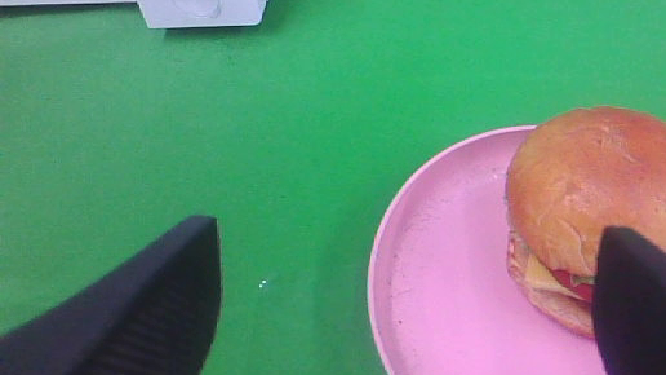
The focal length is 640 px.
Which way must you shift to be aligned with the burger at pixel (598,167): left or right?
Should be right.

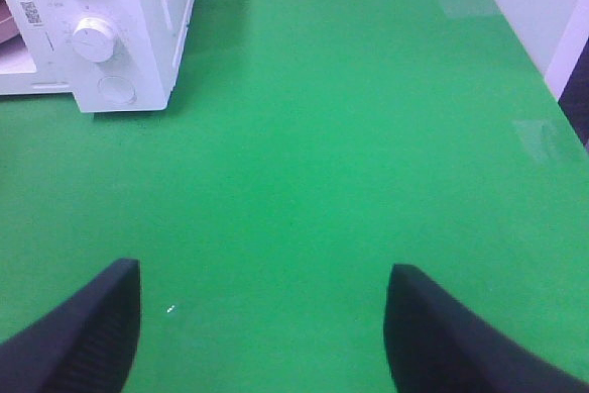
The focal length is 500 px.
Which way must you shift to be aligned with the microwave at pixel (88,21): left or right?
Should be left.

